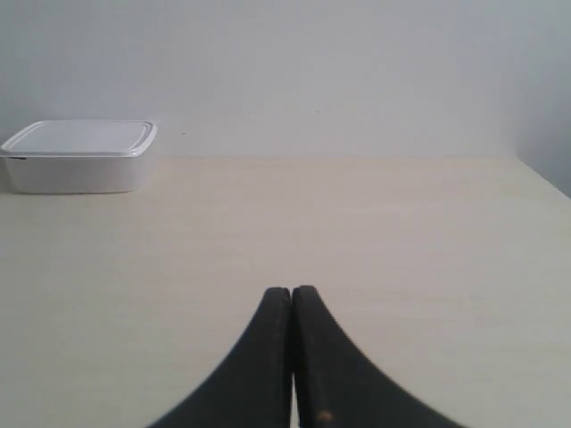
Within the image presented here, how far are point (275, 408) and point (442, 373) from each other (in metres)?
0.33

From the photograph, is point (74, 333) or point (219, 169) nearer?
point (74, 333)

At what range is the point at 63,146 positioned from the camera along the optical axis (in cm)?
58.5

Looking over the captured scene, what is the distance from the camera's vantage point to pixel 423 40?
0.64 m

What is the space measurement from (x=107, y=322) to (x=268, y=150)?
0.40 m

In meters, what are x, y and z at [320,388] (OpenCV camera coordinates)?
(0.006, 0.031, 0.071)

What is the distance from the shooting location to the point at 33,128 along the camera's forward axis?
2.096 ft

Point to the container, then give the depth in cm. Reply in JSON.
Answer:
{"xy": [78, 156], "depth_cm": 57.0}

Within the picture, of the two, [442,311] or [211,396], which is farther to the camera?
[442,311]

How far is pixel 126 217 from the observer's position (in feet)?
1.79

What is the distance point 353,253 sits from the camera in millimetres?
487

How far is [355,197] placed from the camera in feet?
1.98

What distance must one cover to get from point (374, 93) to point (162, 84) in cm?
31.9

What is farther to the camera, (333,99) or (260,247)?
(333,99)

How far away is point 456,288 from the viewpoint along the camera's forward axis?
43.7cm

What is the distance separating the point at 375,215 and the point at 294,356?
1.554 ft

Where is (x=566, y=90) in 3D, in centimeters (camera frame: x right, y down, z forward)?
(43.8, -16.5, 68.9)

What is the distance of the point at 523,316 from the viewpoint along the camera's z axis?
15.97 inches
